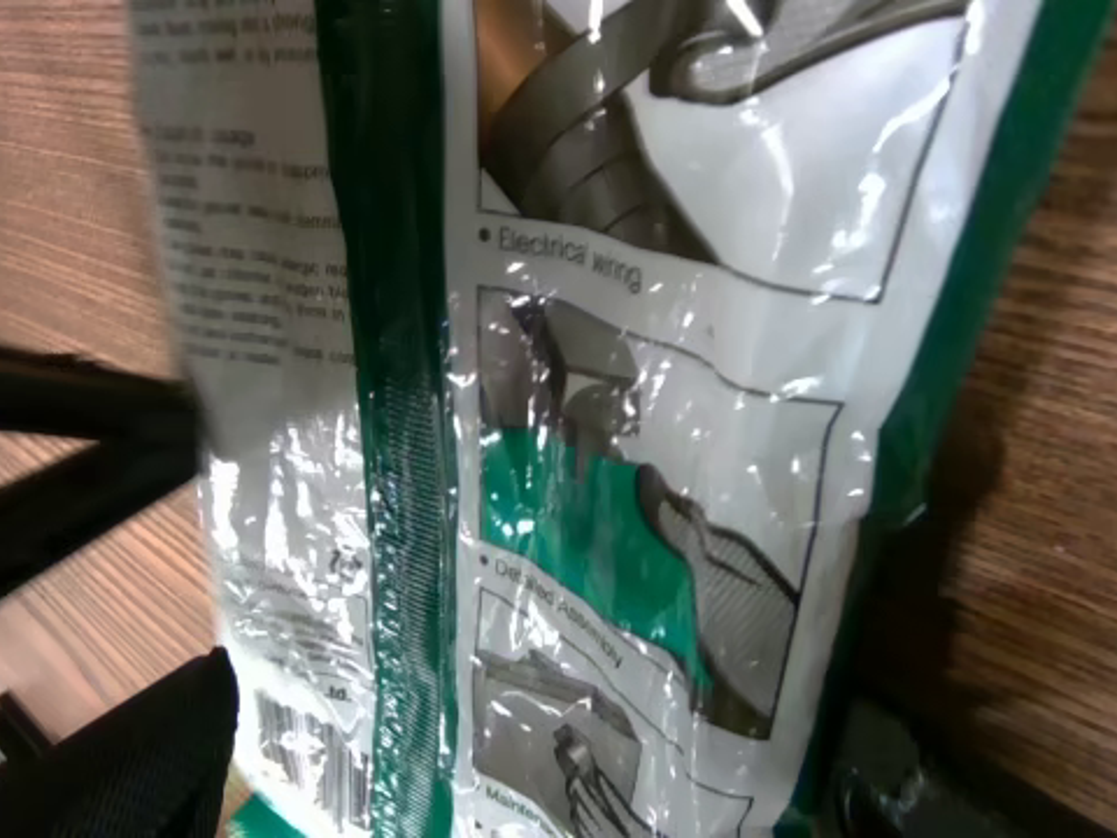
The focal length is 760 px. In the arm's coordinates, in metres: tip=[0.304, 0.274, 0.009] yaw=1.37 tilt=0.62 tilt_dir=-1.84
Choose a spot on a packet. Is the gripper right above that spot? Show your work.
Packet: pixel (578, 403)
Spot straight below the gripper: (551, 663)
Gap right in the image ≈ 0.003 m
Gap up in the image ≈ 0.037 m
Image right, in the arm's axes = (cos(yaw), sin(yaw)) = (cos(1.37), sin(1.37)) = (0.199, 0.980)
Image up, in the arm's axes = (-sin(yaw), cos(yaw)) = (-0.980, 0.199)
Move = gap right × image right + gap up × image up = 0.003 × (0.199, 0.980) + 0.037 × (-0.980, 0.199) = (-0.036, 0.010) m
New position = tip + move = (0.304, 0.274) + (-0.036, 0.010) = (0.268, 0.284) m
Distance to move = √((-0.036)² + 0.010²) = 0.037 m
Lined up (within 0.02 m)? 0.037 ≥ 0.02, so no
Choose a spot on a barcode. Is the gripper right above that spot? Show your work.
Barcode: pixel (303, 743)
Spot straight below the gripper: (551, 663)
Gap right in the image ≈ -0.058 m
Gap up in the image ≈ -0.050 m
Image right, in the arm's axes = (cos(yaw), sin(yaw)) = (cos(1.37), sin(1.37)) = (0.199, 0.980)
Image up, in the arm's axes = (-sin(yaw), cos(yaw)) = (-0.980, 0.199)
Move = gap right × image right + gap up × image up = -0.058 × (0.199, 0.980) + (-0.050) × (-0.980, 0.199) = (0.037, -0.067) m
New position = tip + move = (0.304, 0.274) + (0.037, -0.067) = (0.341, 0.207) m
Distance to move = √(0.037² + (-0.067)²) = 0.077 m
Lined up (within 0.02 m)? 0.077 ≥ 0.02, so no
